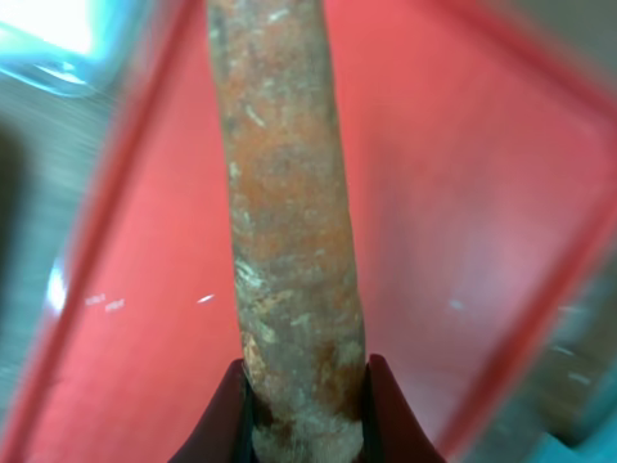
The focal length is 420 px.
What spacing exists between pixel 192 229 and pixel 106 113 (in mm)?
74

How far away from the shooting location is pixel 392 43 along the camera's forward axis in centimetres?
22.0

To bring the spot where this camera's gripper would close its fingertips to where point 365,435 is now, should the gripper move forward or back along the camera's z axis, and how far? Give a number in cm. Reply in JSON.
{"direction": "back", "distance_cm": 3.4}

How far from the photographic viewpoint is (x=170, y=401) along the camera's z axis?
27.0cm

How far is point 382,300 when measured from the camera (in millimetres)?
269

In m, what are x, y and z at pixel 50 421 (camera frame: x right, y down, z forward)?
(-0.164, 0.121, 0.264)

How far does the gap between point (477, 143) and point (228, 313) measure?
18.1 cm

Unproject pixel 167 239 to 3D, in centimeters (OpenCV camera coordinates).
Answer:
(-8.0, 0.5, 23.7)

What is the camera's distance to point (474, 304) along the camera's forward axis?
0.280m

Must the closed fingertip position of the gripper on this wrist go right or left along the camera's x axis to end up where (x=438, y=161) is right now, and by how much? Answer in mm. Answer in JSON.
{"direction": "right", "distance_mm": 77}

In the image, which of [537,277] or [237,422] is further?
[537,277]

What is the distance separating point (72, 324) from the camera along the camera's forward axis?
0.805 ft

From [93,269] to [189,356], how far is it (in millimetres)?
79

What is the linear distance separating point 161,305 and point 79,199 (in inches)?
2.95

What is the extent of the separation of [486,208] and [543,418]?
192 mm

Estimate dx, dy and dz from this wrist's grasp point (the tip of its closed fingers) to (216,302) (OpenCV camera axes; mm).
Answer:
(-55, 9, 158)

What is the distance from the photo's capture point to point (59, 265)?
23.5 centimetres

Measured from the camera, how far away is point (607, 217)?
10.65 inches

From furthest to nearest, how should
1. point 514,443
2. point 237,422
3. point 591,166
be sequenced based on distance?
1. point 514,443
2. point 591,166
3. point 237,422

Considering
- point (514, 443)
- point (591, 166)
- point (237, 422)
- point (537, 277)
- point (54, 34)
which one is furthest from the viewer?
point (514, 443)

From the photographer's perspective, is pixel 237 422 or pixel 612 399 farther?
pixel 612 399

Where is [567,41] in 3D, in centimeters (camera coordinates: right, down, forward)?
(14.7, -10.8, 23.3)

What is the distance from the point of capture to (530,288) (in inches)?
11.13

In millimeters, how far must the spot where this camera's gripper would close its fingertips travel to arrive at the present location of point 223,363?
186

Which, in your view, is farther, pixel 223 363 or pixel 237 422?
pixel 223 363

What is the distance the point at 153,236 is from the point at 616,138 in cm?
28.7

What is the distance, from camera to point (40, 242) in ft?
0.752
